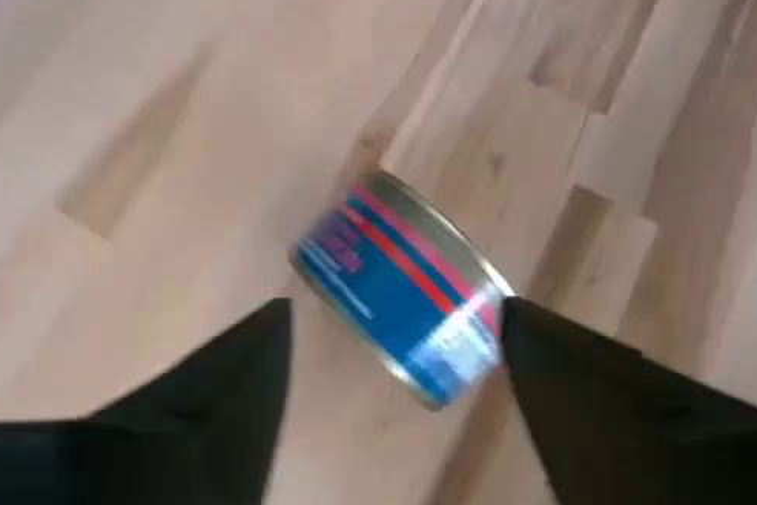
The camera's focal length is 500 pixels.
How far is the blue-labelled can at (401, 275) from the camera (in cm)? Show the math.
Actual span ≈ 7.2 cm
Endpoints: (336, 206), (489, 368)
Span in the image = √((489 − 336)² + (368 − 206)²) = 223 px
Depth = focal length × actual span / span in the image = 500 × 7.2 / 223 = 16.1 cm
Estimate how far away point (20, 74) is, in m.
0.252
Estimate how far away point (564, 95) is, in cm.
25.5
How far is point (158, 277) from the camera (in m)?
0.230
